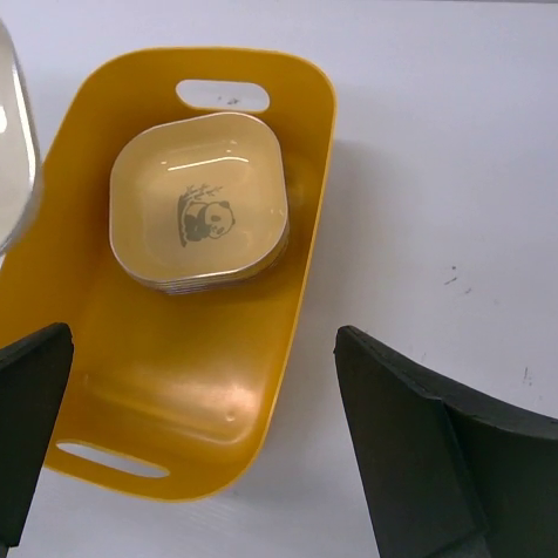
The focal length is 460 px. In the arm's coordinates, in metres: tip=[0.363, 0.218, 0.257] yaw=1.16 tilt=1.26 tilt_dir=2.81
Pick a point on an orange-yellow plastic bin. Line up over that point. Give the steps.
Orange-yellow plastic bin: at (176, 376)
Spot straight below the gripper: (285, 410)
Gap right in the picture: about -0.090 m
Gap up in the picture: about 0.028 m
Picture right, in the arm's axes = (cos(yaw), sin(yaw)) = (cos(1.16), sin(1.16)) = (0.399, 0.917)
Picture up, in the arm's axes = (-sin(yaw), cos(yaw)) = (-0.917, 0.399)
Move = gap right * picture right + gap up * picture up = -0.090 * (0.399, 0.917) + 0.028 * (-0.917, 0.399) = (-0.062, -0.071) m
Goal = tip + move = (0.363, 0.218) + (-0.062, -0.071) = (0.301, 0.147) m
Length of the move = sqrt((-0.062)^2 + (-0.071)^2) = 0.094 m
Lined up to begin with (within 0.02 m)? 0.094 >= 0.02, so no
